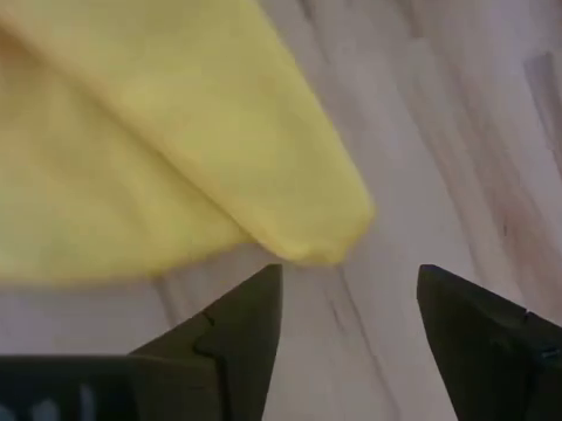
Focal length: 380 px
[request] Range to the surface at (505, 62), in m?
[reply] 0.178 m.
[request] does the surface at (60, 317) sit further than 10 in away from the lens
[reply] Nope.
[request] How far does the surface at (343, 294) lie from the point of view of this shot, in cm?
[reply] 16.0 cm.
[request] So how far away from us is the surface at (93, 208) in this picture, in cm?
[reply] 14.6 cm.
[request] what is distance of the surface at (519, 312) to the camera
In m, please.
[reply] 0.069 m.
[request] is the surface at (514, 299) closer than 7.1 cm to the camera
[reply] Nope.
